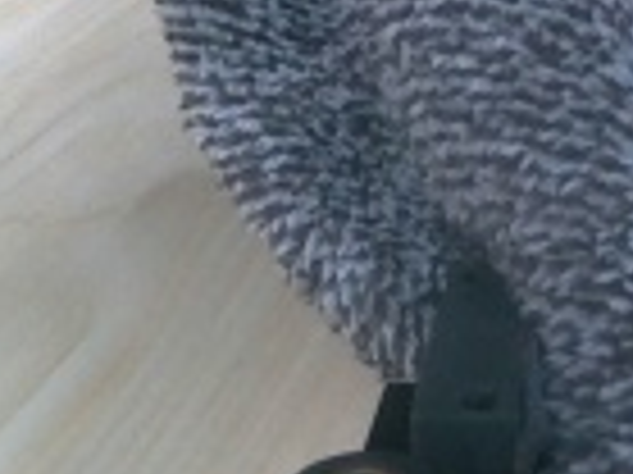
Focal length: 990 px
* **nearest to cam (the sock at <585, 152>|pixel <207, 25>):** sock at <585, 152>
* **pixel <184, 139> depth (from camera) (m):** 0.188
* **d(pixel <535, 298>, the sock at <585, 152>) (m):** 0.015
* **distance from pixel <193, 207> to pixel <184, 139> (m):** 0.015
